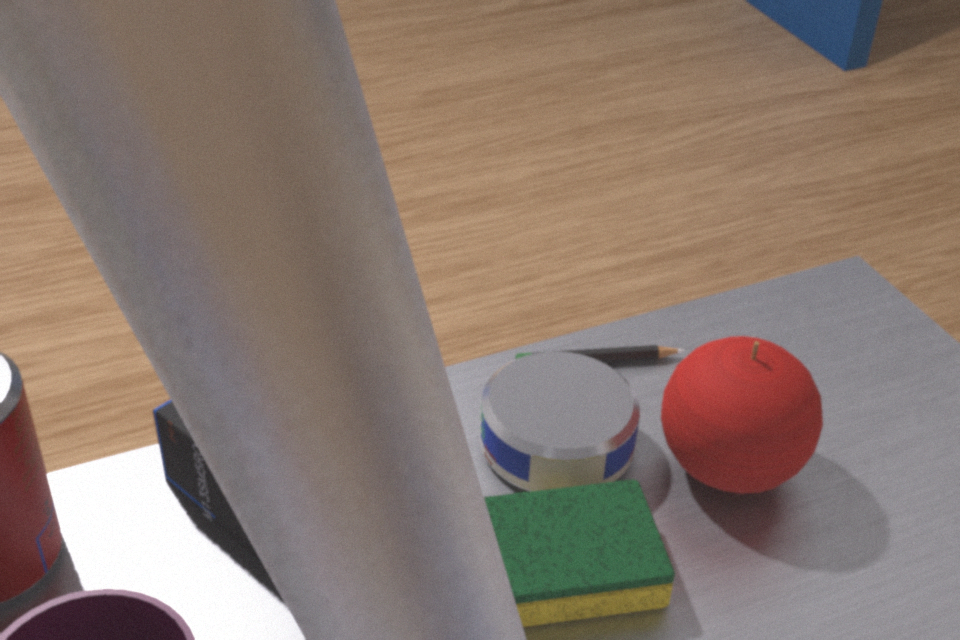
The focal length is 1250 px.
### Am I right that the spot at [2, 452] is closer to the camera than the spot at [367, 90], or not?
Yes.

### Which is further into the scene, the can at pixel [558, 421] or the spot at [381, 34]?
spot at [381, 34]

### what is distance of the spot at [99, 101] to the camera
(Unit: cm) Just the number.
16.3

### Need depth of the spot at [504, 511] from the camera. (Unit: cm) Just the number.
61.7

